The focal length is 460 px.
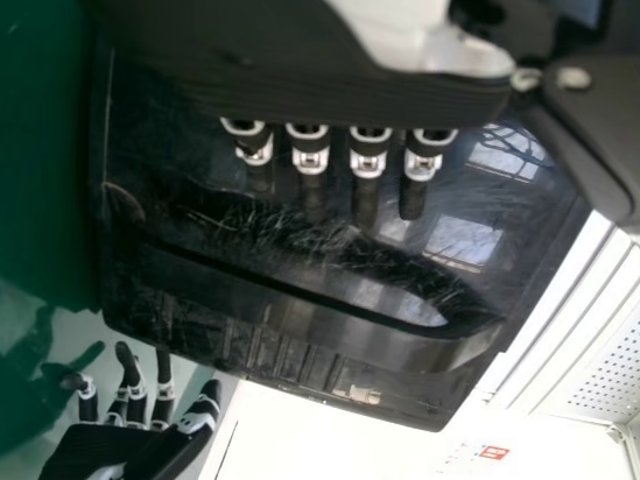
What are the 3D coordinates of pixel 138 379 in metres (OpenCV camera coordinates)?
(-0.118, 0.091, 0.279)

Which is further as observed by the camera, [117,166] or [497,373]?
[497,373]

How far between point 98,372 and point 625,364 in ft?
2.411

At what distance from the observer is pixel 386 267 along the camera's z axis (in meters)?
0.200

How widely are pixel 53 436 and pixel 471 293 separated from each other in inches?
10.14

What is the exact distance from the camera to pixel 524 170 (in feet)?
0.553

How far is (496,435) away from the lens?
0.768 metres

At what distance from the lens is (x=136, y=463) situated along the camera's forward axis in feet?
0.680

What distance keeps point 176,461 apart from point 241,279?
10.1cm

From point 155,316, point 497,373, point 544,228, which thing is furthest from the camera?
point 497,373

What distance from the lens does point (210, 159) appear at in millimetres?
186

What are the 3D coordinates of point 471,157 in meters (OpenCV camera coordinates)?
(0.058, -0.031, 0.170)

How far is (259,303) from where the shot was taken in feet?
0.699

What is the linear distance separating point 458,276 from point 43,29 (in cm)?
19.9

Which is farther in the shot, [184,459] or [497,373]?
[497,373]

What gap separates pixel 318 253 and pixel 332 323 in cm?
3.3

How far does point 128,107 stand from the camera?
178 mm

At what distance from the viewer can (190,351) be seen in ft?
0.846

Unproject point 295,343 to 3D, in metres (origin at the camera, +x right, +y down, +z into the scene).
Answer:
(-0.013, 0.054, 0.239)

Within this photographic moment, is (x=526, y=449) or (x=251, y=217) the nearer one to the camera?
(x=251, y=217)

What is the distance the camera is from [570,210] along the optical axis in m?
0.173

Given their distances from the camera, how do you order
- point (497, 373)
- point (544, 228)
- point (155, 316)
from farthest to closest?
point (497, 373) → point (155, 316) → point (544, 228)
